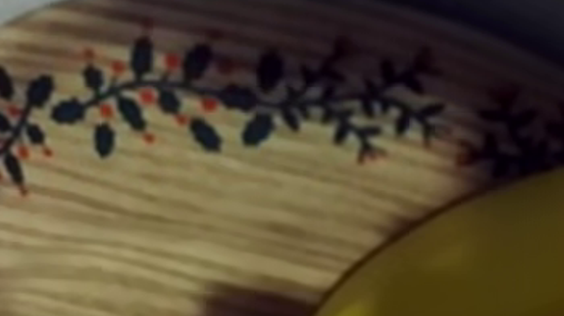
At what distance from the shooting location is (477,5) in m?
0.083

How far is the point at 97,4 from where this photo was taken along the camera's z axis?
0.299 feet

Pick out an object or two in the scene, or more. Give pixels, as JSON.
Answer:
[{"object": "round wooden board", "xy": [113, 234]}, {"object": "banana", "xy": [548, 299]}]

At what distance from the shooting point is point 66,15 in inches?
3.67

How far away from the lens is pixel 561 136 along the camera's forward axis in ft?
0.269
